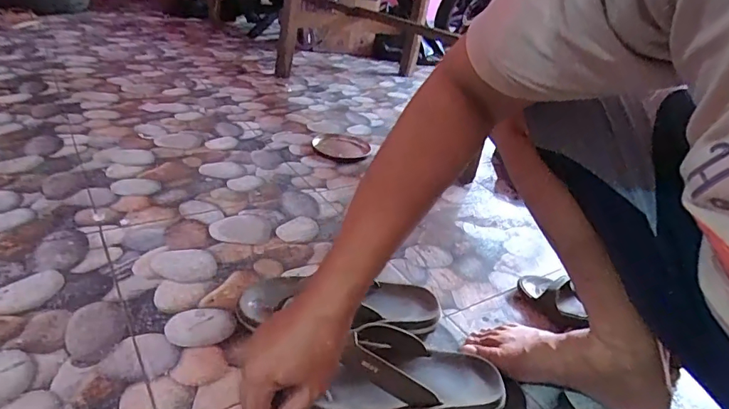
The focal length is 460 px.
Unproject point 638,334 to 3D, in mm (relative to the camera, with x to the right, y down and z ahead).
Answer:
(308, 146, 518)

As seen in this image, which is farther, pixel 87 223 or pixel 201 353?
pixel 87 223

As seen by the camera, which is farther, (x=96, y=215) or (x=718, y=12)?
(x=96, y=215)

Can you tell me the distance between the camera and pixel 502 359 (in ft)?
1.910

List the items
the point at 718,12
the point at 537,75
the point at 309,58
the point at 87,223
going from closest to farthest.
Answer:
the point at 718,12 < the point at 537,75 < the point at 87,223 < the point at 309,58

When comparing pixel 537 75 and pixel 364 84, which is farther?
pixel 364 84

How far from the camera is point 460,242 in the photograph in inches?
34.16

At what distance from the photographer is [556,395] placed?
1.919 feet

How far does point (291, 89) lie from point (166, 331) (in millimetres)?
1164

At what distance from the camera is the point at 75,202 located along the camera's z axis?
2.677 feet

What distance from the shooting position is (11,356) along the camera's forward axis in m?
0.525

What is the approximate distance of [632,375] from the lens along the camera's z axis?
21.07 inches

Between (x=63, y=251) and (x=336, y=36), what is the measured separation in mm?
1715

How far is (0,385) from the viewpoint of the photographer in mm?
491

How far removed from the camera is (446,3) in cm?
259.8

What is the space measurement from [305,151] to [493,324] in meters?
0.654

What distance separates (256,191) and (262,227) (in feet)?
0.454

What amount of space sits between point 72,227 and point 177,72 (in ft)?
3.623

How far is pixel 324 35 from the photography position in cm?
209.6

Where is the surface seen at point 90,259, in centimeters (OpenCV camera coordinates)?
(-42.1, 8.5, 69.5)

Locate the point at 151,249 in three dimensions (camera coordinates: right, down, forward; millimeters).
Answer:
(-339, 71, 724)

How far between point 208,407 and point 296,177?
0.581 metres

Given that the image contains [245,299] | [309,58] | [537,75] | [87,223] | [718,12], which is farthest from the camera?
[309,58]
